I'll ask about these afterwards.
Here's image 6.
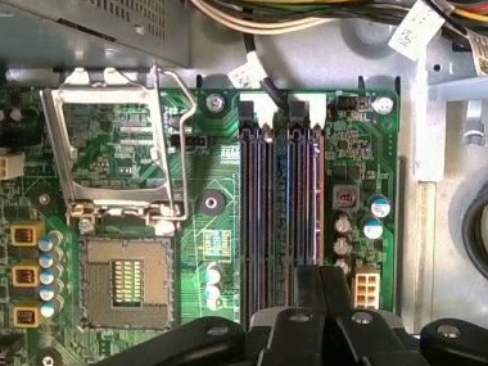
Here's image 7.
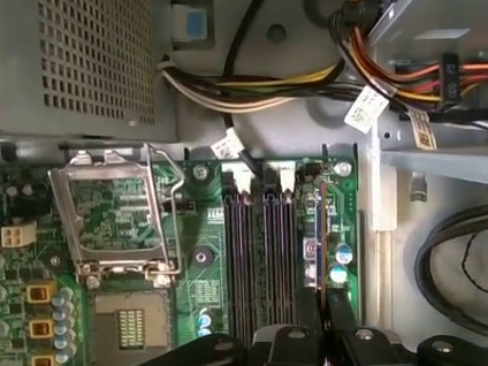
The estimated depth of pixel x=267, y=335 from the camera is 5.0 in.
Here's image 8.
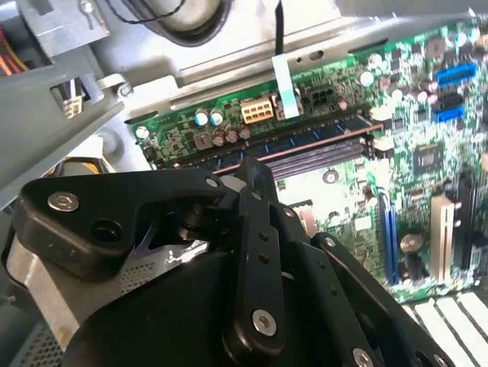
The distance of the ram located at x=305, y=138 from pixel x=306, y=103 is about 1.0 in.
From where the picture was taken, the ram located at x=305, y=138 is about 7.3 in away.
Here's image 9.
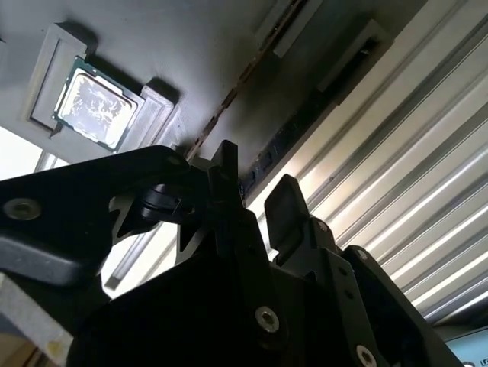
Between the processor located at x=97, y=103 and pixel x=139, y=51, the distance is 1.3 in.
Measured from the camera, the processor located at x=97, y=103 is 6.0 in away.
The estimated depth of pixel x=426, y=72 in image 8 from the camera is 7.5 in.
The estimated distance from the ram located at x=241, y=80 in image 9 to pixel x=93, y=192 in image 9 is 4.1 in.
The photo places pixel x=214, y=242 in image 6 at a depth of 9.0 in.
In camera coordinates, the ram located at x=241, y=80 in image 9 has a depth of 6.2 in.
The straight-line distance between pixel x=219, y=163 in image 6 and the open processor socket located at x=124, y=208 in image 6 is 1.8 in.
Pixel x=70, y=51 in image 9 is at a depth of 5.6 in.
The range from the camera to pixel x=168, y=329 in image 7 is 9.5 in.
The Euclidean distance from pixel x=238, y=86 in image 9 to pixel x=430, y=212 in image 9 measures 6.3 in.
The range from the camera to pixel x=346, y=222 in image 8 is 9.8 in.
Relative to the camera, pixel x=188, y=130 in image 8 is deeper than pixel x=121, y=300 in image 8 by 5.7 in.
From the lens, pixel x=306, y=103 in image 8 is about 7.7 in away.
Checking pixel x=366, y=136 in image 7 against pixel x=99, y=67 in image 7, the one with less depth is pixel x=99, y=67 in image 7.
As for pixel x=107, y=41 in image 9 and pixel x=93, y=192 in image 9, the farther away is pixel x=107, y=41 in image 9.
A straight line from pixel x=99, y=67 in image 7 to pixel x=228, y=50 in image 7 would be 4.1 in long.
